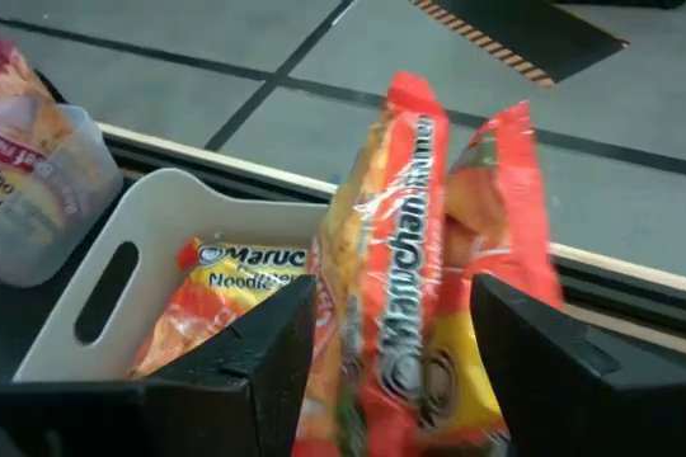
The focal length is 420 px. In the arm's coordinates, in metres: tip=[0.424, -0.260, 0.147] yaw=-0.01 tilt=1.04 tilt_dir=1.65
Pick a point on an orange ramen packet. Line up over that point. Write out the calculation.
Orange ramen packet: at (376, 243)
Where the gripper would land: (405, 308)
Gap right in the image ≈ -0.007 m
Gap up in the image ≈ 0.020 m
Image right, in the arm's axes = (cos(yaw), sin(yaw)) = (cos(-0.01), sin(-0.01)) = (1.000, -0.010)
Image up, in the arm's axes = (-sin(yaw), cos(yaw)) = (0.010, 1.000)
Move = gap right · image right + gap up · image up = -0.007 · (1.000, -0.010) + 0.020 · (0.010, 1.000) = (-0.007, 0.020) m
Goal = tip + move = (0.424, -0.260) + (-0.007, 0.020) = (0.417, -0.240) m
Distance to move = √((-0.007)² + 0.020²) = 0.021 m
Lined up already (within 0.02 m)? 0.021 ≥ 0.02, so no
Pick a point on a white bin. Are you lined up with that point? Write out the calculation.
White bin: at (170, 210)
Where the gripper would land: (405, 308)
Gap right in the image ≈ -0.134 m
Gap up in the image ≈ 0.104 m
Image right, in the arm's axes = (cos(yaw), sin(yaw)) = (cos(-0.01), sin(-0.01)) = (1.000, -0.010)
Image up, in the arm's axes = (-sin(yaw), cos(yaw)) = (0.010, 1.000)
Move = gap right · image right + gap up · image up = -0.134 · (1.000, -0.010) + 0.104 · (0.010, 1.000) = (-0.133, 0.105) m
Goal = tip + move = (0.424, -0.260) + (-0.133, 0.105) = (0.291, -0.155) m
Distance to move = √((-0.133)² + 0.105²) = 0.169 m
Lined up (within 0.02 m)? 0.169 ≥ 0.02, so no
